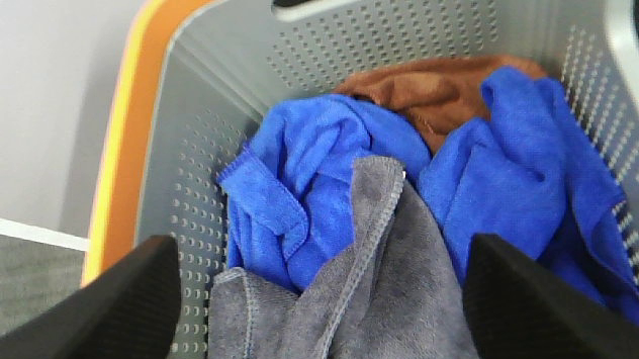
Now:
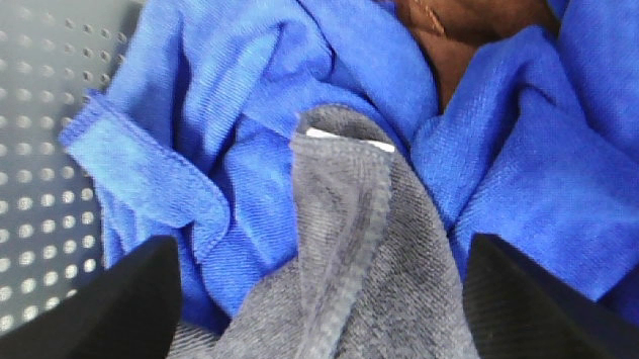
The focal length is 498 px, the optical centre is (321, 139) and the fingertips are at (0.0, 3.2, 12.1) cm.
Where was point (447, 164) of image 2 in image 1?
[436, 185]
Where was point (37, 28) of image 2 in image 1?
[212, 121]
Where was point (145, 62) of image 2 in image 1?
[265, 141]
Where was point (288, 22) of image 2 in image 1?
[346, 120]
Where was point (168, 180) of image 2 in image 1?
[276, 201]
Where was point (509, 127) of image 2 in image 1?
[466, 161]
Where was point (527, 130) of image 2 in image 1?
[474, 160]
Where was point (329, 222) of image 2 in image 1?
[370, 208]
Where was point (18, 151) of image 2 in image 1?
[196, 180]
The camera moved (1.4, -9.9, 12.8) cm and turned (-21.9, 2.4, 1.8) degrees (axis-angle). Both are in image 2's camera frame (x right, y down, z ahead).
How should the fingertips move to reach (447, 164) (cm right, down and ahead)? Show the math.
Match in image 1: (436, 185)
Lens distortion: small
Corrected for the turn = (436, 185) rotated by (21.9, -2.4, -1.8) degrees = (416, -13)
Parallax in y = -13 - 164 = -177 px
Pixels from centre = -13 - 139 = -152 px
Depth = (focal length × move down - pixels from centre × move ahead) / parallax = (498 × (-9.9) - (-152) × 12.8) / (-177) = (-4930.2 - (-1945.6)) / (-177) = -2984.6 / (-177) = 16.9 cm
Right of the camera = (x - centre x) × depth / focal length = (447 - 321) × 16.9 / 498 = 4.3 cm
Down from the camera = (y - centre y) × depth / focal length = (164 - 139) × 16.9 / 498 = 0.8 cm
From the fingertips = (right, down, depth) - fingertips = (4.3, 0.8, 16.9) - (0.0, 3.2, 12.1) = (4.3, -2.4, 4.8) cm
Would the fingertips close on that exact spot? no
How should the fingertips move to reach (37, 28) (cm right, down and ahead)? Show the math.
Match in image 1: (212, 121)
Lens distortion: small
Corrected for the turn = (212, 121) rotated by (21.9, -2.4, -1.8) degrees = (175, -79)
Parallax in x = 175 - 37 = 138 px
Pixels from centre = 175 - 321 = -146 px
Depth = (focal length × move right - pixels from centre × move ahead) / parallax = (498 × 1.4 - (-146) × 12.8) / 138 = (697.2 - (-1868.8)) / 138 = 2566 / 138 = 18.6 cm
Right of the camera = (x - centre x) × depth / focal length = (37 - 321) × 18.6 / 498 = -10.6 cm
Down from the camera = (y - centre y) × depth / focal length = (28 - 139) × 18.6 / 498 = -4.1 cm
From the fingertips = (right, down, depth) - fingertips = (-10.6, -4.1, 18.6) - (0.0, 3.2, 12.1) = (-10.6, -7.3, 6.5) cm
Would the fingertips close on that exact spot? no
